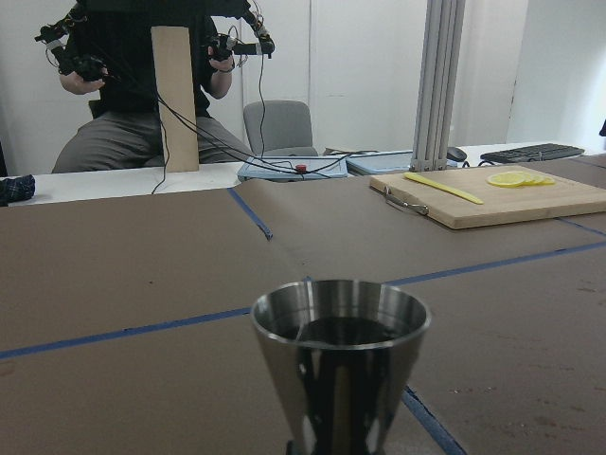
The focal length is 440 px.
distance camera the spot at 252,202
Approx. 67.9 cm

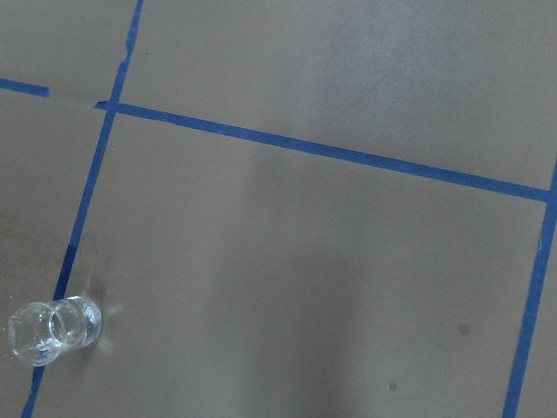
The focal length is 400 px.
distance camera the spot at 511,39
Approx. 34.4 cm

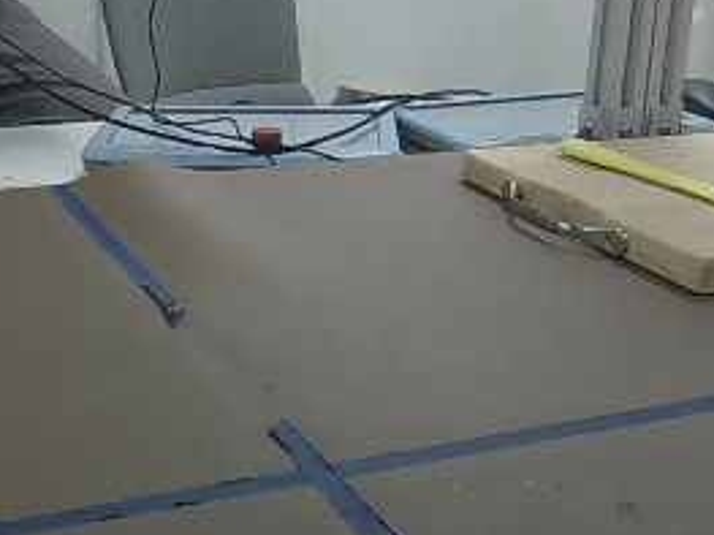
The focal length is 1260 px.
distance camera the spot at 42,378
Approx. 47.3 cm

